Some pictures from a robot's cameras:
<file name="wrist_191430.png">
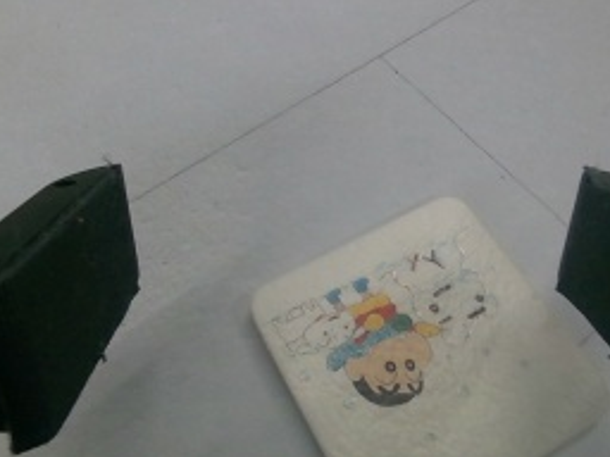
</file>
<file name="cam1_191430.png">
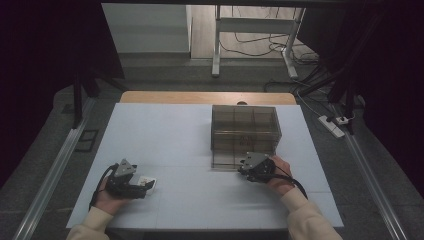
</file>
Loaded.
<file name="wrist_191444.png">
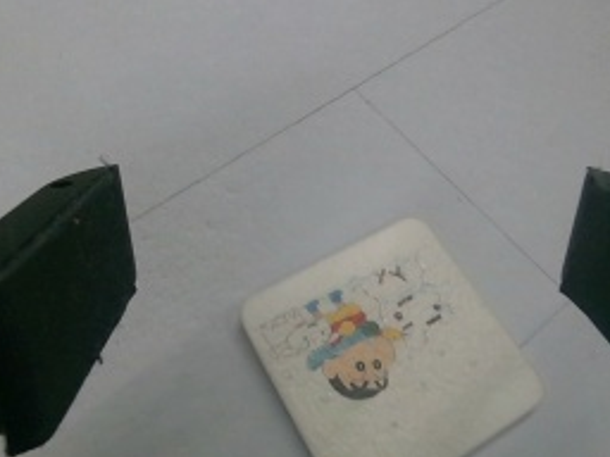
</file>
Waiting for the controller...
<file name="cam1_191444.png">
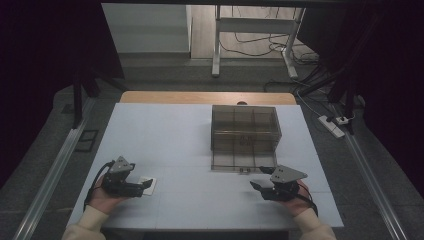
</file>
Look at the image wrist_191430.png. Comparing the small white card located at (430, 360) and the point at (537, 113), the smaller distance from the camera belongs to the small white card located at (430, 360).
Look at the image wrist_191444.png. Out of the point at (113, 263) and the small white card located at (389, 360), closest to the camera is the point at (113, 263).
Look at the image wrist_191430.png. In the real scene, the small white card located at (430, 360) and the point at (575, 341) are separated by 3.4 centimeters, point to point.
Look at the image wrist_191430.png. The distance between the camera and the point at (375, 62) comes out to 15.4 centimeters.
